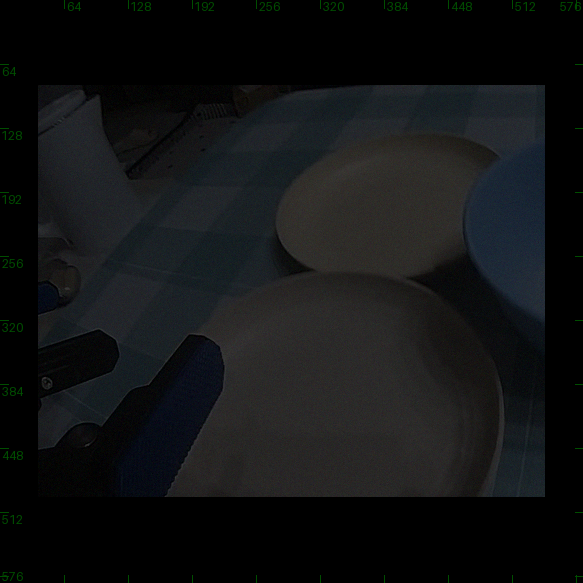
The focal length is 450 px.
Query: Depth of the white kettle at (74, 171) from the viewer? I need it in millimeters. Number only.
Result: 586
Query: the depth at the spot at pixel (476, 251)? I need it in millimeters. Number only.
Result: 210
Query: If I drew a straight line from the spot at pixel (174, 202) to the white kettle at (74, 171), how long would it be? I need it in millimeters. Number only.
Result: 232
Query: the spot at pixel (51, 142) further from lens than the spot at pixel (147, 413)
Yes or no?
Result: Yes
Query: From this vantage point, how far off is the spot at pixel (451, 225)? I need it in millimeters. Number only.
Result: 354
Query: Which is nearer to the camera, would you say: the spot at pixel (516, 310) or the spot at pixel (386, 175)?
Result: spot at pixel (516, 310)
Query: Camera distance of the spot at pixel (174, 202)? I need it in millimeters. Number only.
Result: 479
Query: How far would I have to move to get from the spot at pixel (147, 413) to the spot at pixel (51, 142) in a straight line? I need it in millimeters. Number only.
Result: 596
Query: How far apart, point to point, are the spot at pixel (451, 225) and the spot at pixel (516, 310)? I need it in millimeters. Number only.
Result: 195
